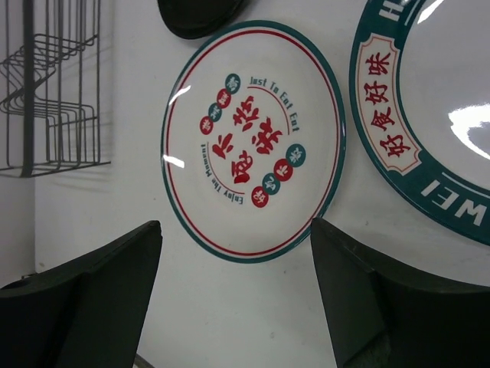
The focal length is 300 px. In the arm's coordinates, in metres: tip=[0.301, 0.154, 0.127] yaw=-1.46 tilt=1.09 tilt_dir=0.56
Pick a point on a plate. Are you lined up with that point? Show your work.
Plate: at (254, 128)
Spot straight below the gripper: (328, 216)
Offset right in the picture ~ -0.065 m
Offset up in the picture ~ 0.077 m
Picture right, in the arm's axes = (cos(yaw), sin(yaw)) = (cos(-1.46), sin(-1.46)) = (0.111, -0.994)
Picture up, in the arm's axes = (-sin(yaw), cos(yaw)) = (0.994, 0.111)
Move = offset right * picture right + offset up * picture up = -0.065 * (0.111, -0.994) + 0.077 * (0.994, 0.111) = (0.069, 0.073) m
New position = tip + move = (0.301, 0.154) + (0.069, 0.073) = (0.370, 0.227) m
Length of the move = sqrt(0.069**2 + 0.073**2) = 0.100 m
Lined up (within 0.02 m)? 0.100 >= 0.02, so no
